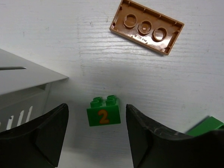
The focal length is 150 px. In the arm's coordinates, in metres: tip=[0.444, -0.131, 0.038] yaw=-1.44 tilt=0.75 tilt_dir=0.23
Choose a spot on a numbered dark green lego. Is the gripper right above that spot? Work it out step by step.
Numbered dark green lego: at (104, 116)
Spot straight below the gripper: (96, 107)
Gap right in the image ≈ 0.008 m
Gap up in the image ≈ -0.007 m
Image right, in the arm's axes = (cos(yaw), sin(yaw)) = (cos(-1.44), sin(-1.44)) = (0.130, -0.991)
Image up, in the arm's axes = (-sin(yaw), cos(yaw)) = (0.991, 0.130)
Move = gap right * image right + gap up * image up = 0.008 * (0.130, -0.991) + (-0.007) * (0.991, 0.130) = (-0.006, -0.009) m
New position = tip + move = (0.444, -0.131) + (-0.006, -0.009) = (0.438, -0.140) m
Distance to move = sqrt((-0.006)^2 + (-0.009)^2) = 0.011 m
Lined up (within 0.02 m)? 0.011 < 0.02, so yes
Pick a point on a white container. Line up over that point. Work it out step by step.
White container: at (18, 84)
Spot straight below the gripper: (96, 107)
Gap right in the image ≈ -0.045 m
Gap up in the image ≈ 0.028 m
Image right, in the arm's axes = (cos(yaw), sin(yaw)) = (cos(-1.44), sin(-1.44)) = (0.130, -0.991)
Image up, in the arm's axes = (-sin(yaw), cos(yaw)) = (0.991, 0.130)
Move = gap right * image right + gap up * image up = -0.045 * (0.130, -0.991) + 0.028 * (0.991, 0.130) = (0.022, 0.048) m
New position = tip + move = (0.444, -0.131) + (0.022, 0.048) = (0.466, -0.083) m
Distance to move = sqrt(0.022^2 + 0.048^2) = 0.053 m
Lined up before moving (within 0.02 m)? 0.053 >= 0.02, so no
